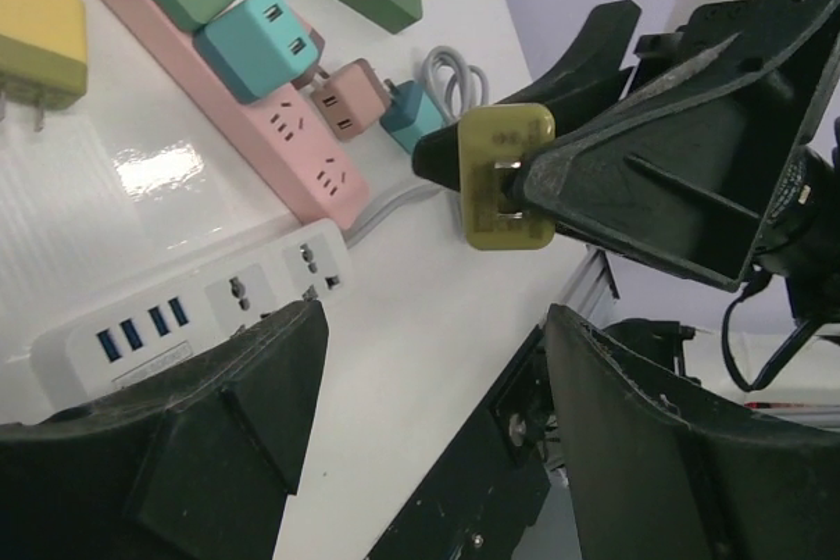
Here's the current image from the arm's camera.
Operator: What forward distance along the gripper's axis separates the fingertips from the yellow plug located at (45, 71)? (Unit: mm) Digits only.
Robot: 105
Operator: left/right distance from the fingertips to the yellow plug located at (45, 71)
(Unit: mm)
Robot: 157 to the left
Operator: How far does the TCP still need to travel forward to reach the level of the teal plug located at (257, 47)? (Unit: mm) Digits only.
Robot: 153
Operator: How far does the white power strip located at (88, 357) sit to either side of the jaws? (Unit: mm)
Robot: 132 to the left
Operator: How much left-right adjustment before the fingers are lined up with the teal plug located at (257, 47)? (Unit: mm)
Robot: 89 to the left
